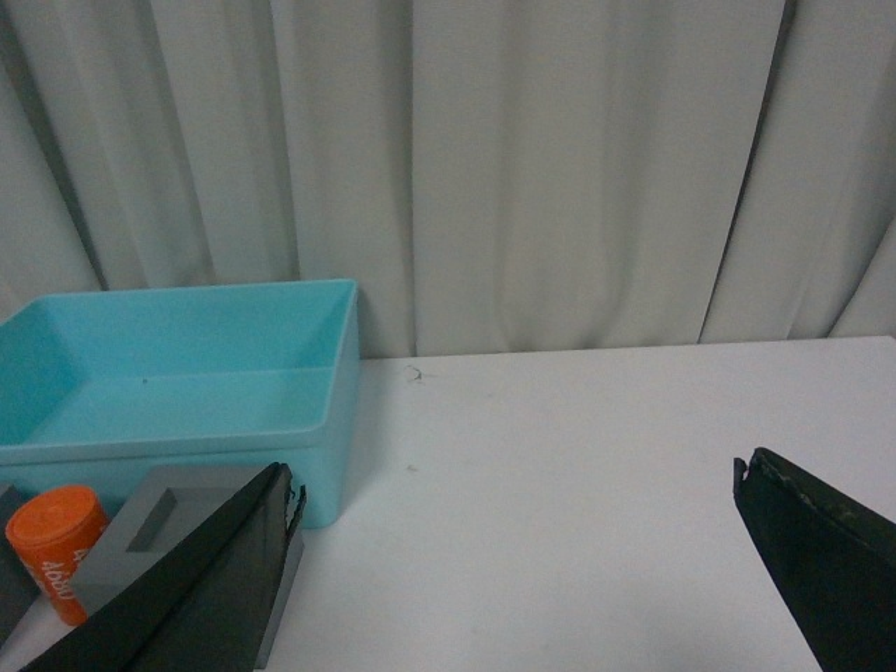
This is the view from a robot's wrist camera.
Aiming the end effector at the orange cylinder at pixel (53, 528) requires, in the camera image, a move down.
I need to move sideways to line up with the orange cylinder at pixel (53, 528), and the move is 240 mm to the left.
The gripper's remaining advance to be level with the orange cylinder at pixel (53, 528) is 148 mm.
